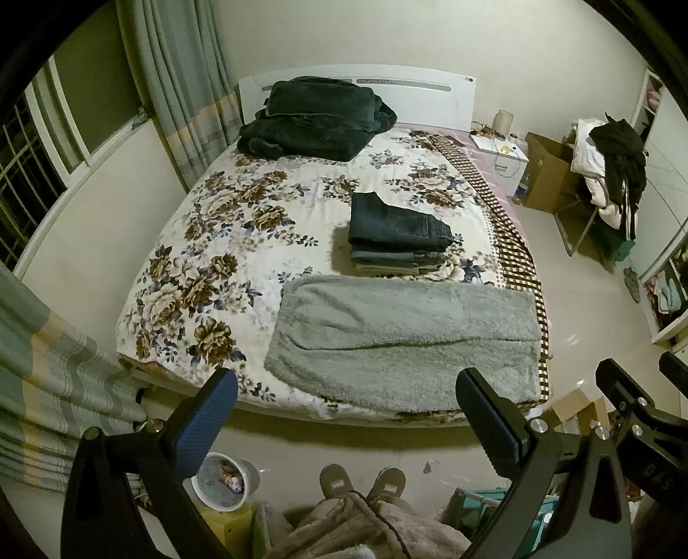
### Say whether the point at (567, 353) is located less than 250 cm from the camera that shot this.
Yes

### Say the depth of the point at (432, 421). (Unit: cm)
Roughly 68.6 cm from the viewpoint.

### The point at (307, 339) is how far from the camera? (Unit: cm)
About 75.3 cm.

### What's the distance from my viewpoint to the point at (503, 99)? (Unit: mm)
Maybe 1333 mm.

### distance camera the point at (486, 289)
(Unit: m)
0.803 m from the camera.

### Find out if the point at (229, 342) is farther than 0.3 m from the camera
Yes

